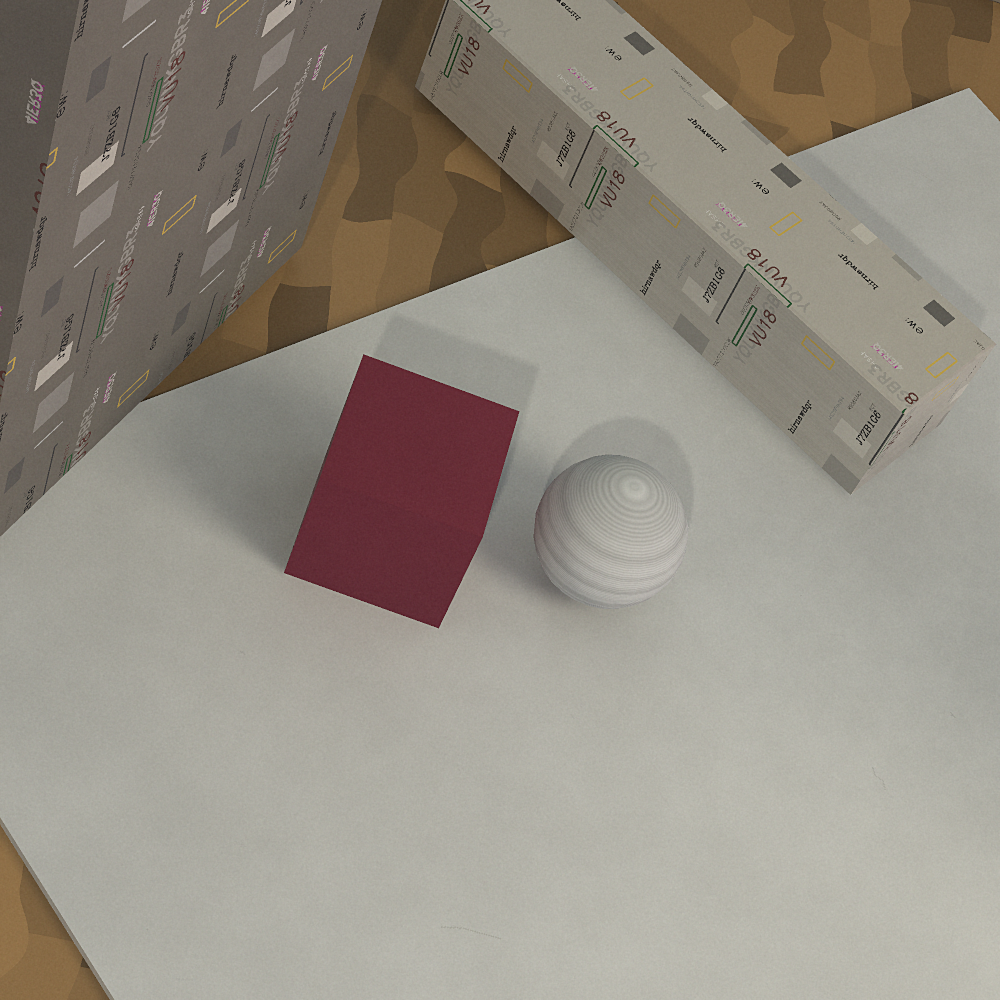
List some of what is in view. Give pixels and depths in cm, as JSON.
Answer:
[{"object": "cube", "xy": [403, 492], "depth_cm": 64.8}]

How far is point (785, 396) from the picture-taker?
750 millimetres

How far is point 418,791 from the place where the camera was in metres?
0.650

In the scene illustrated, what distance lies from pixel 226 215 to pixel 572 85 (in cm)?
14.5

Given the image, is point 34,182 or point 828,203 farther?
point 828,203

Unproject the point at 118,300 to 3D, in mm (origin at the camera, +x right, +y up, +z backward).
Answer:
(-96, 50, -625)

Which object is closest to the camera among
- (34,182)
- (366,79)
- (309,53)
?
(34,182)

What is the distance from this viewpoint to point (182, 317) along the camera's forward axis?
0.683 m

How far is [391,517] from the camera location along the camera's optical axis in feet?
2.128

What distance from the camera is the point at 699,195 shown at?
2.450ft

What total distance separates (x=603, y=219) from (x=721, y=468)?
88mm

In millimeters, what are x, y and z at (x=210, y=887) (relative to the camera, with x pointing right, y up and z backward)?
(-72, -96, -617)

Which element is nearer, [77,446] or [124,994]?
[124,994]

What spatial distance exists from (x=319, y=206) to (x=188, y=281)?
0.104 m

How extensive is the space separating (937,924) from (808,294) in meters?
0.189

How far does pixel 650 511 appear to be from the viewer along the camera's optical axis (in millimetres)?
672

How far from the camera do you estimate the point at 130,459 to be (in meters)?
0.685

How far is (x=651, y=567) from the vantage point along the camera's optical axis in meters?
0.674
